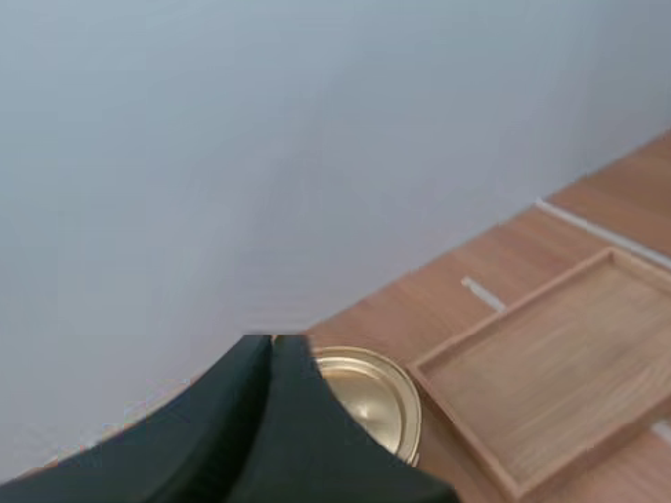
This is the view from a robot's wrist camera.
What's the camera depth reading for the spot at (448, 284)? -> Roughly 24.9 inches.
How far does the camera sit from the spot at (4, 186)? -> Roughly 17.2 inches.
The spot at (174, 178) and the spot at (47, 174): distance? -> Roughly 4.2 inches.
The spot at (95, 376) — depth? -> Roughly 21.8 inches.
Estimate the distance between the camera and the spot at (174, 178). -> Roughly 19.5 inches.
Report the point-to-point distance between the spot at (448, 284) and the spot at (655, 382). -> Roughly 9.4 inches.
The spot at (422, 95) or the spot at (655, 382): which one is nearer the camera? -> The spot at (655, 382).
